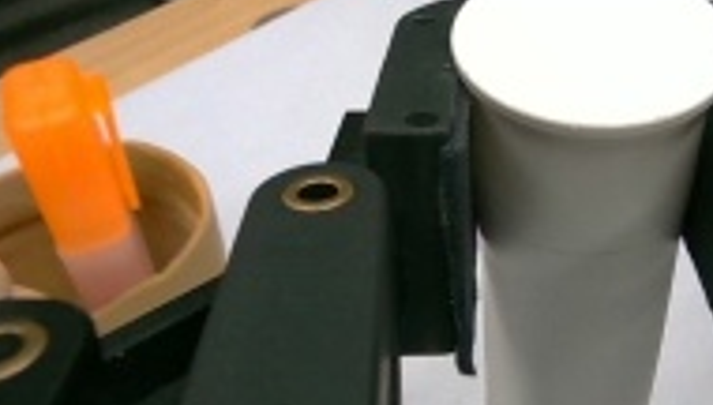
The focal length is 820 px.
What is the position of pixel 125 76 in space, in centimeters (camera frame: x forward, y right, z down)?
(45.4, -11.9, -6.8)

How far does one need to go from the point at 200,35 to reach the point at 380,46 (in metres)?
0.119

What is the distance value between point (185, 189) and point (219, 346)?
0.580 ft

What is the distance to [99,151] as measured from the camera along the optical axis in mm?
183

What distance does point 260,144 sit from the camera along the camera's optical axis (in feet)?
1.197

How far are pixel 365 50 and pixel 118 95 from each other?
12.8cm

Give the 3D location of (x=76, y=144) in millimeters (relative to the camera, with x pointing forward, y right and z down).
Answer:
(178, -55, -12)

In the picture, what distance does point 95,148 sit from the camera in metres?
0.182

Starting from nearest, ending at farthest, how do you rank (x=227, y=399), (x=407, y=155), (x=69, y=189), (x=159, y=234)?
(x=227, y=399) < (x=407, y=155) < (x=69, y=189) < (x=159, y=234)

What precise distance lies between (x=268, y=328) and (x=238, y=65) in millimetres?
368

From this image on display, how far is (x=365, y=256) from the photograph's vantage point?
6.5 cm

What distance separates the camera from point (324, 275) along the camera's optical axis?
0.209 ft

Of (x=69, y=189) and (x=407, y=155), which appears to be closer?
(x=407, y=155)

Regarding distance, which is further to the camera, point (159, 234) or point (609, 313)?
point (159, 234)

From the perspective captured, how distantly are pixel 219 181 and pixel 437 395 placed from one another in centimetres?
14.0

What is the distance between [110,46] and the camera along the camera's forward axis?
0.482 metres

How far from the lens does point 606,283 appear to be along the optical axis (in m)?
0.090

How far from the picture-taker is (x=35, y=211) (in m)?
0.247

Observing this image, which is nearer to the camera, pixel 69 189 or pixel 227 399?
pixel 227 399

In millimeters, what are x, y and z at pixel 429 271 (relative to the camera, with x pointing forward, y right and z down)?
(81, 7, 7)

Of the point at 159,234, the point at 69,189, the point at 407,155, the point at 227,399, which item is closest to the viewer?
the point at 227,399

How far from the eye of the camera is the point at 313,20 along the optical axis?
442mm
